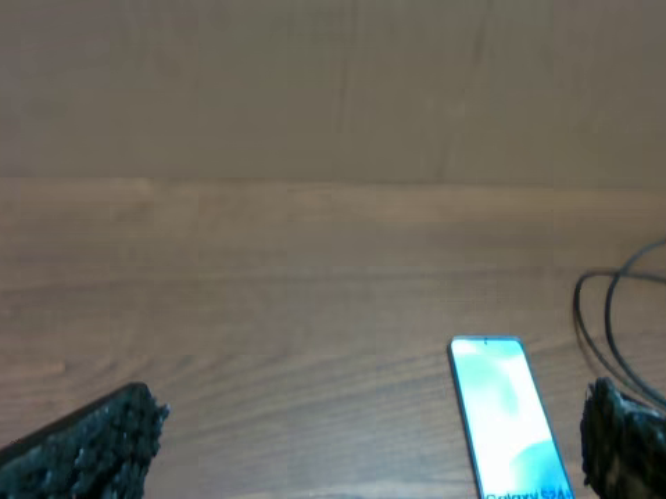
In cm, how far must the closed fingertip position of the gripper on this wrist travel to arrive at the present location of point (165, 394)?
33.9

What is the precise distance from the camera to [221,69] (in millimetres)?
495

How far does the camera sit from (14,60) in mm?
477

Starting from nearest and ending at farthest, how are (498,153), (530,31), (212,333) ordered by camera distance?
1. (212,333)
2. (530,31)
3. (498,153)

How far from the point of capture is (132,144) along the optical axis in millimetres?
550

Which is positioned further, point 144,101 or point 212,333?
point 144,101

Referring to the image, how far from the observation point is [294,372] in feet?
1.34

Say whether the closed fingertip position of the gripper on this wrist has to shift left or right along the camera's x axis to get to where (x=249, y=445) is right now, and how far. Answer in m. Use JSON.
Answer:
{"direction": "left", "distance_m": 0.074}

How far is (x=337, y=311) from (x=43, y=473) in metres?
0.39

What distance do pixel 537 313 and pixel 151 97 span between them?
1.583ft

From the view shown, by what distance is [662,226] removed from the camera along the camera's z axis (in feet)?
1.93

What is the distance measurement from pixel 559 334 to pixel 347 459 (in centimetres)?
25.7

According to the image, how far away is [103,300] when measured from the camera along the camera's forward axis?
17.73 inches

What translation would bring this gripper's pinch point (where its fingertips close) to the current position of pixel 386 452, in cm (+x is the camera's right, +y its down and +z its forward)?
(3.5, 13.1, 26.7)

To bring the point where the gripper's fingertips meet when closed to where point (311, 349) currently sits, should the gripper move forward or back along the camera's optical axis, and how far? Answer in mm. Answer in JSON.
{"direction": "forward", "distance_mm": 331}

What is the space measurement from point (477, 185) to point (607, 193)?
8.01 inches

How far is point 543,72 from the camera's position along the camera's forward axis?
1.690 ft

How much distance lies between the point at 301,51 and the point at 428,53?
0.457ft

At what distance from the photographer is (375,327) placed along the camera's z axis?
0.45 m

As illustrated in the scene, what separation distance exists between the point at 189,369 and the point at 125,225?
204 mm

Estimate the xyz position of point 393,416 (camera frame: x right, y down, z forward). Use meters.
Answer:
(0.052, 0.144, 0.383)

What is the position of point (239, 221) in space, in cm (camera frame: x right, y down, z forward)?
(-10.7, -3.3, 53.9)

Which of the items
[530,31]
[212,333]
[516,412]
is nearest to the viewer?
[516,412]

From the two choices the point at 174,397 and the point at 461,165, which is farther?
the point at 461,165

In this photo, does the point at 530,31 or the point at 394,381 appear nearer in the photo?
the point at 394,381

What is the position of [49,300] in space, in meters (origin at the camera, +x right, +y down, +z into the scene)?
(-0.264, 0.048, 0.447)

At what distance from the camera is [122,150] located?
1.822 ft
